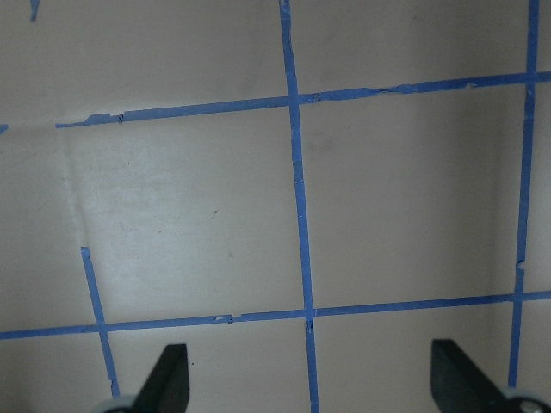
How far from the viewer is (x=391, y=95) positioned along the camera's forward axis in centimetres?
40.2

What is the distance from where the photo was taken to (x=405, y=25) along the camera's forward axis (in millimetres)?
387

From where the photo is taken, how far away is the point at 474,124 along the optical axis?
40.7 cm

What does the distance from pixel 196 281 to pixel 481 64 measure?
1.228ft

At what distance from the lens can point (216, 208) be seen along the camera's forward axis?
43.2 centimetres

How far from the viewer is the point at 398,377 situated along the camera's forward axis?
1.564ft

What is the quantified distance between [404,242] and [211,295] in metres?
0.22

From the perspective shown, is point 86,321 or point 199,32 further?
point 86,321

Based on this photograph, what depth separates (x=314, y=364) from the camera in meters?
0.47

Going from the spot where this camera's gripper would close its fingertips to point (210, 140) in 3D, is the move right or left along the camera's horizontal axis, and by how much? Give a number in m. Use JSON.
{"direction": "left", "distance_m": 0.080}

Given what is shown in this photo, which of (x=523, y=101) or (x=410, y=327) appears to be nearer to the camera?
(x=523, y=101)

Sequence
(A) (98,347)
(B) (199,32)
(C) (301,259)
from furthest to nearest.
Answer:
1. (A) (98,347)
2. (C) (301,259)
3. (B) (199,32)

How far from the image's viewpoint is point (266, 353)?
47.2cm

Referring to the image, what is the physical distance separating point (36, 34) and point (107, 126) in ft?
0.35

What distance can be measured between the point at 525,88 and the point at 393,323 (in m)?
0.28

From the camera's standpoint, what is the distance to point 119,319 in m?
0.46

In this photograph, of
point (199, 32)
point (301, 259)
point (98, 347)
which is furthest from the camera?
point (98, 347)

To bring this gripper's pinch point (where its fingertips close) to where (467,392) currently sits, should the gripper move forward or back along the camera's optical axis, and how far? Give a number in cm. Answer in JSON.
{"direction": "back", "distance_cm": 4.3}

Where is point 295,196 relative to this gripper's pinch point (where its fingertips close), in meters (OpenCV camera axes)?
(0.009, -0.070, 0.267)

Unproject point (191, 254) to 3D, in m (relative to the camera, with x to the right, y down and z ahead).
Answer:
(-0.094, 0.052, 0.445)

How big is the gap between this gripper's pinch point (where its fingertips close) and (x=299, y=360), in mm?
336

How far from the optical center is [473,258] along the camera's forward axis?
0.44 m

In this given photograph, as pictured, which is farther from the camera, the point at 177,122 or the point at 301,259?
the point at 301,259

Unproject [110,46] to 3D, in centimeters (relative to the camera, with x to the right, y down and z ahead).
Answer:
(-16.4, -16.0, 39.4)

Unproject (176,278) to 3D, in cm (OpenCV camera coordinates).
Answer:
(-11.3, 8.0, 45.2)

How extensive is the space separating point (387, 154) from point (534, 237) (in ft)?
0.61

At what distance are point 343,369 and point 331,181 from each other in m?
0.23
